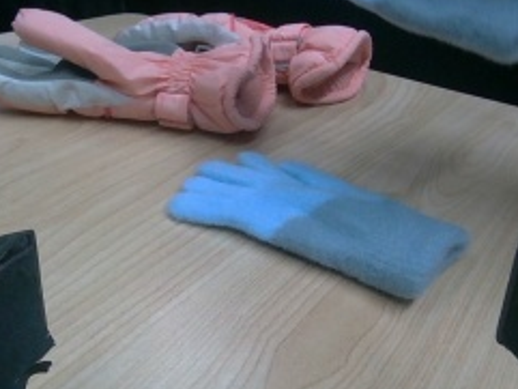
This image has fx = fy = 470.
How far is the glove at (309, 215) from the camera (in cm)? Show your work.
Actual size ≈ 13.0 cm
Opposite edges: (194, 176), (448, 264)
Apparent size = √((448 - 194)² + (264 - 176)²) = 269 px
Distance from the camera = focal length × actual size / apparent size = 470 × 13.0 / 269 = 22.7 cm
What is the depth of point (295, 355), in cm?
16.5
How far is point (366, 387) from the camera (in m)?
0.155
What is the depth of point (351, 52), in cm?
34.8
